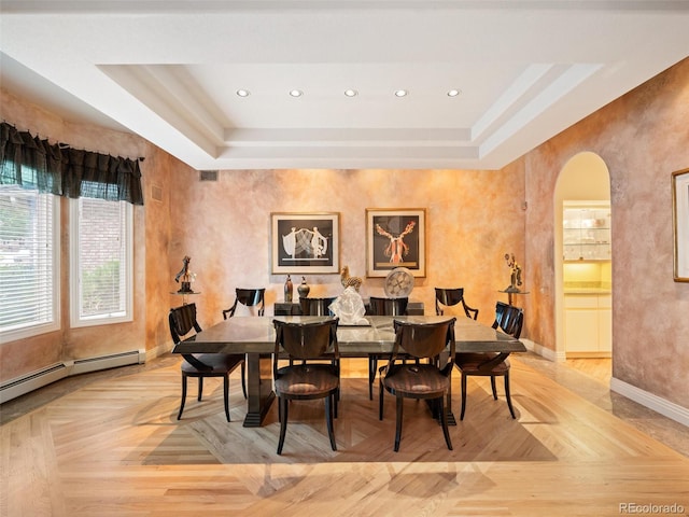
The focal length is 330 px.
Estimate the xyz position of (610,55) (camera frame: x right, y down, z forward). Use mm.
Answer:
(1624, -1237, 2023)

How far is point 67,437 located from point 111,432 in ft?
0.97

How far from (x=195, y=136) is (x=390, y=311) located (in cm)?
279

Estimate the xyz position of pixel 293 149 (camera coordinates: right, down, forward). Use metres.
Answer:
(-0.62, -1.33, 4.04)

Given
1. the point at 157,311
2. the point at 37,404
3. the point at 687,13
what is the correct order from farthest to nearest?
the point at 157,311 → the point at 37,404 → the point at 687,13

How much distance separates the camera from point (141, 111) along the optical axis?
276cm

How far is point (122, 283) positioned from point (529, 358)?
5498mm

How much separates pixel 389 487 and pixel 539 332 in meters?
3.69

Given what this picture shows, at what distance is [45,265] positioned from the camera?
3.63 m

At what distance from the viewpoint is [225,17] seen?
5.69 feet

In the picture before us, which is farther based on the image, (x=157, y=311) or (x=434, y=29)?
(x=157, y=311)

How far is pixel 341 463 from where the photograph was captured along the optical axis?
2.20m

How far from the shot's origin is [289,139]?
12.9ft

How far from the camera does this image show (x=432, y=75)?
2781mm

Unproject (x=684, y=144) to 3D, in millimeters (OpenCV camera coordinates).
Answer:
(2762, -924, 2699)

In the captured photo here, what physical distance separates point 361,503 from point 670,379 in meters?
2.87

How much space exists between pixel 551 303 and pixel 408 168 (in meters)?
2.63

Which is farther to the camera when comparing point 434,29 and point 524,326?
point 524,326

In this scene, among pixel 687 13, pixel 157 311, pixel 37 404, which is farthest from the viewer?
pixel 157 311

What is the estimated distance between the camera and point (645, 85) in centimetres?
297

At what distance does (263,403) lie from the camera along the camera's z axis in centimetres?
281

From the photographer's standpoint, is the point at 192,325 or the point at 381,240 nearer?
the point at 192,325

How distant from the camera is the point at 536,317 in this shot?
15.6 ft
